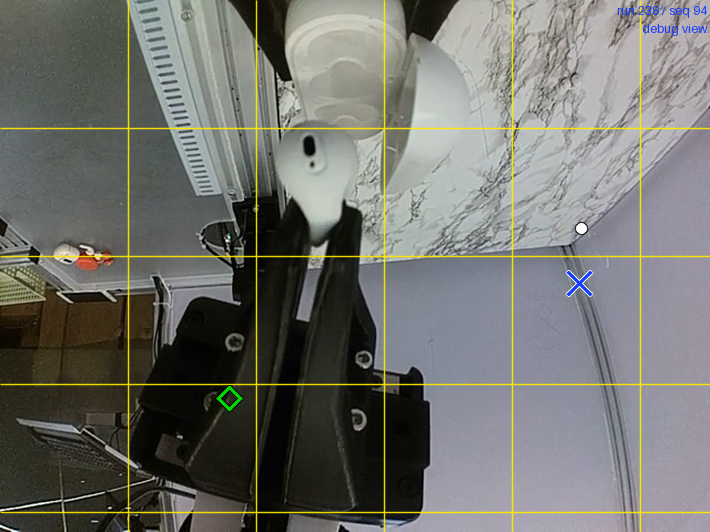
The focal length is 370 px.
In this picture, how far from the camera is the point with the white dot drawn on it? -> roughly 78.0 centimetres
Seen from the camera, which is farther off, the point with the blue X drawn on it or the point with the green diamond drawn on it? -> the point with the blue X drawn on it
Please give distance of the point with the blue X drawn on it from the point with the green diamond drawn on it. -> roughly 101.2 centimetres
